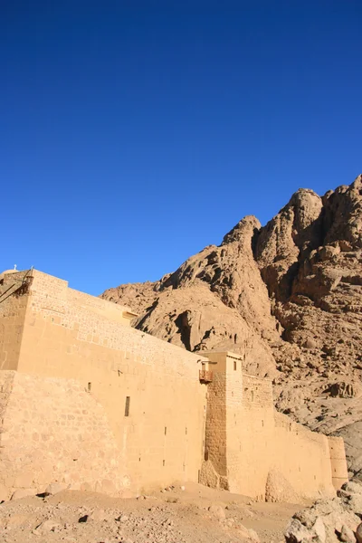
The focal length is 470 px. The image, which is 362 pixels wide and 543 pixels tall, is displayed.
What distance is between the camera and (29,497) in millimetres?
9398

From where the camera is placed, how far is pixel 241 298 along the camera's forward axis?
44906mm

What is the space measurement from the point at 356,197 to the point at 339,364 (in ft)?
67.1

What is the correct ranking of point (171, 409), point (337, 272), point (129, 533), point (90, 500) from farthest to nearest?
point (337, 272) > point (171, 409) > point (90, 500) > point (129, 533)

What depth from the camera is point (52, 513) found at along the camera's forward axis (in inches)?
325

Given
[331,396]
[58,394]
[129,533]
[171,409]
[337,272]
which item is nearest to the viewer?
[129,533]

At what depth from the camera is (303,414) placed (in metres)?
31.5

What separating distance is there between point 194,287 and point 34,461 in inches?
1414

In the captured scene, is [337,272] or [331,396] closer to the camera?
[331,396]

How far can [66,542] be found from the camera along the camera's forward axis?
698cm

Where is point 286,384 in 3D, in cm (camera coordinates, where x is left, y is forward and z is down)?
(-797, 3578, 852)

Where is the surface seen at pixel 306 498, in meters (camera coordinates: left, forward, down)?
(-5.80, 21.89, 10.49)

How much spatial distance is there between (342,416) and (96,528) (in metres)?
25.7

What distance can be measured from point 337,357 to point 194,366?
76.3 ft

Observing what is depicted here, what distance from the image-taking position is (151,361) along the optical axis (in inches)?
618

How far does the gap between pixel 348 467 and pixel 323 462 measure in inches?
125

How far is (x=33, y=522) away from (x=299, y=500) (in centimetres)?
1614

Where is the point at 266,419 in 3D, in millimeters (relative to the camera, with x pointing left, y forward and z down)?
(-3716, 20562, 6429)

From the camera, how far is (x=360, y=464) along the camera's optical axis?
87.6 ft

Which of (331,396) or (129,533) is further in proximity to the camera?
(331,396)

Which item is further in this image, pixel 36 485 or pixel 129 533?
pixel 36 485

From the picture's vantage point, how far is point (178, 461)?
53.8 ft

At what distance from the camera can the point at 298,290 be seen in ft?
153
